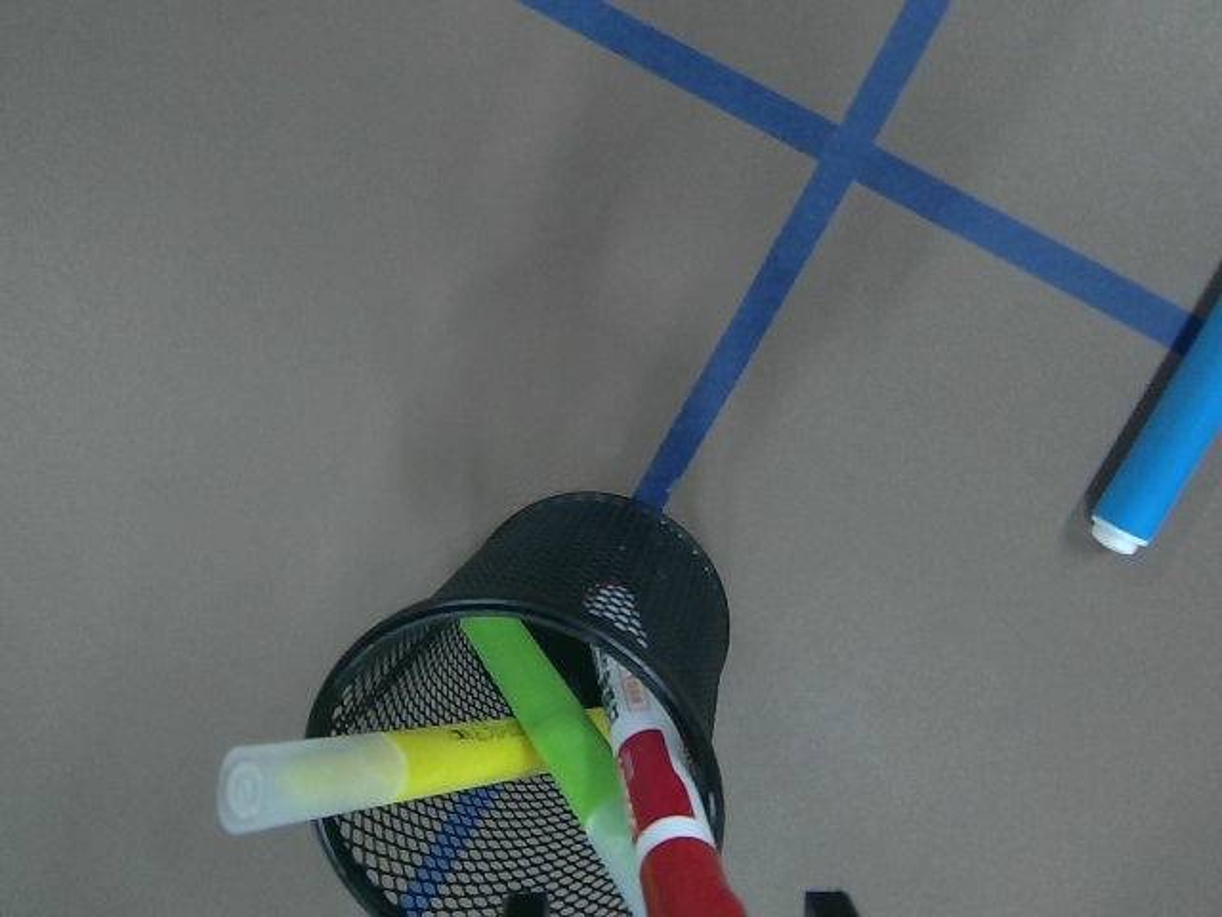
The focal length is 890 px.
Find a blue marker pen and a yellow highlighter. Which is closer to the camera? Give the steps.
Blue marker pen: at (1165, 457), depth ≈ 22.5 cm
Yellow highlighter: at (273, 784), depth ≈ 16.5 cm
Compare the depths: 16.5 < 22.5
Closer: yellow highlighter
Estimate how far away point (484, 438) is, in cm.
26.8
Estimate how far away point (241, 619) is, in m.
0.297
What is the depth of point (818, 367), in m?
0.246
